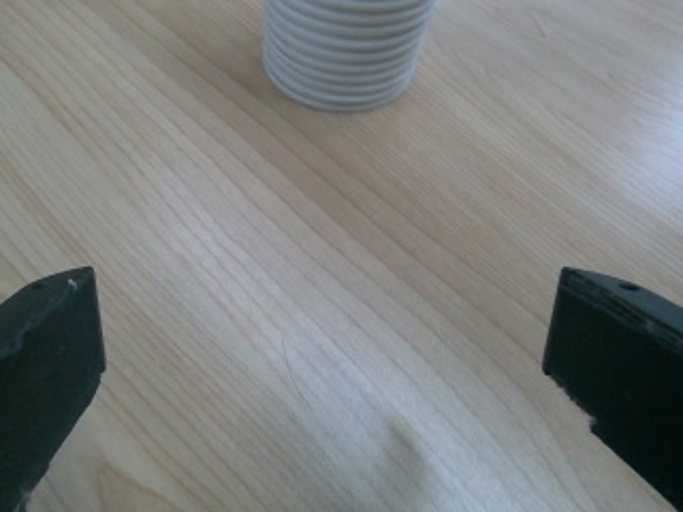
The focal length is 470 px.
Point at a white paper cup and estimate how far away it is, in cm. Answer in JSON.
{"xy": [342, 45], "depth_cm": 17.8}
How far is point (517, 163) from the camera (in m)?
0.196
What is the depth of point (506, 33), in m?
0.246
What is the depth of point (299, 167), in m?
0.189
